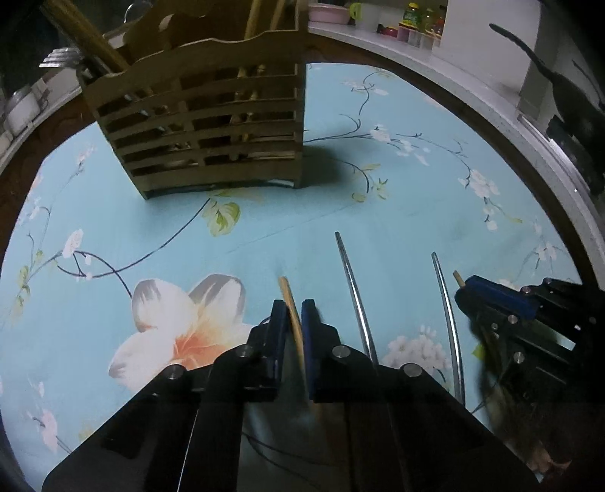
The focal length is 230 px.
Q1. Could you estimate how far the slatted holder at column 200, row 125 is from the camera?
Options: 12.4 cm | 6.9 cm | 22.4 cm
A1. 12.4 cm

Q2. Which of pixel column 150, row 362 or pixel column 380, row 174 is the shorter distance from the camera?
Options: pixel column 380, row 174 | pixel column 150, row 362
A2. pixel column 150, row 362

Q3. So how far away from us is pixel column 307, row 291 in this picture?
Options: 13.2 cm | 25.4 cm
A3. 13.2 cm

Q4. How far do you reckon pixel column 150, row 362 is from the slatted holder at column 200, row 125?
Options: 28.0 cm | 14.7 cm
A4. 14.7 cm

